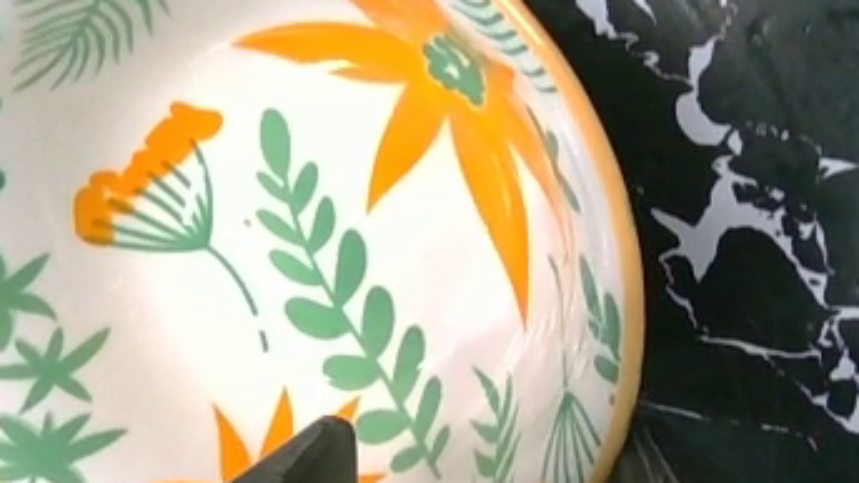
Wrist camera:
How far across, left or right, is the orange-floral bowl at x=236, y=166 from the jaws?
Left by 1.8 inches
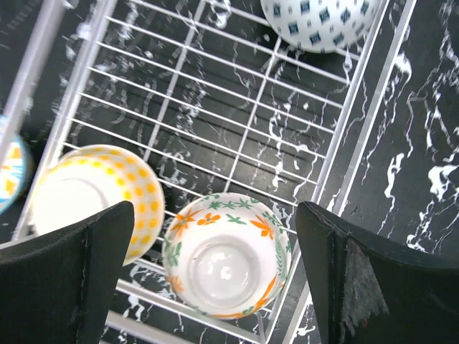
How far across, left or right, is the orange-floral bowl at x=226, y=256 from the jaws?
Right by 0.2 inches
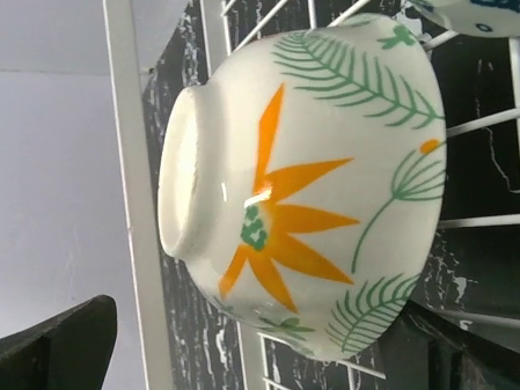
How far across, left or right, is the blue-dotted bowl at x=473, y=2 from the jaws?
Right by 2.0 inches
